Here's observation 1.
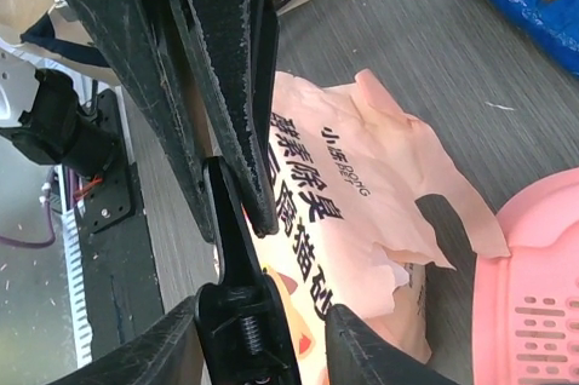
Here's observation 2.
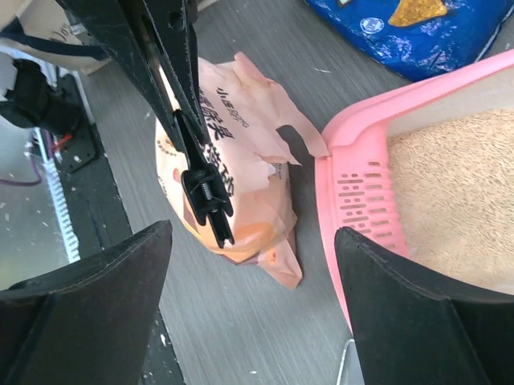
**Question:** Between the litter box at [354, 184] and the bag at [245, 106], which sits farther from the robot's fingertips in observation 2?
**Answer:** the bag

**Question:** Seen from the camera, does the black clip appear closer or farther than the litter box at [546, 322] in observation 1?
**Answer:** closer

